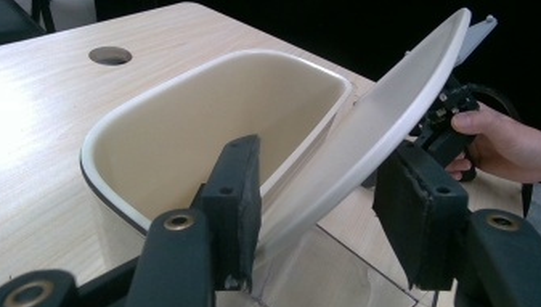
1. Is the surface at (408, 20) at a shallower depth than the surface at (101, 26)? Reply YES or NO.
NO
2. Is the surface at (480, 111) at a shallower depth than the surface at (84, 7)? Reply YES or NO.
YES
3. Is the surface at (84, 190) at a shallower depth than the surface at (267, 15)? Reply YES or NO.
YES
